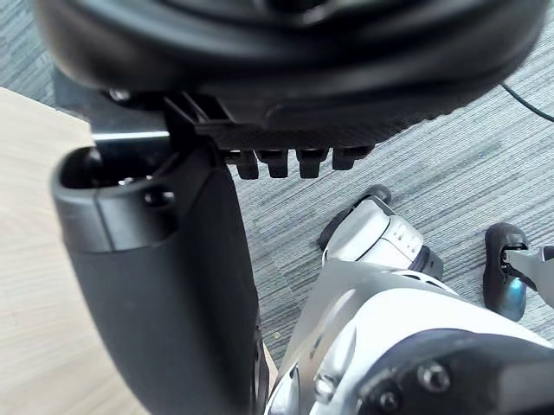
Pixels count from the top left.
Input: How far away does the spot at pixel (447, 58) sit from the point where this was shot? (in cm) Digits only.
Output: 4.4
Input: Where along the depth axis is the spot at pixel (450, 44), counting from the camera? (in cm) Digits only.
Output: 4.3
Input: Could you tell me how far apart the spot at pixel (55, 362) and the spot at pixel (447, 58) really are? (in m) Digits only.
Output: 0.328
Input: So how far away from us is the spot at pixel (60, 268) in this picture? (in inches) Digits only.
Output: 10.6
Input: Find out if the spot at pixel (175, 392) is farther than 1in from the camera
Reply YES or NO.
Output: YES
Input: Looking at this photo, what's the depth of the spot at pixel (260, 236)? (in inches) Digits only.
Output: 24.8
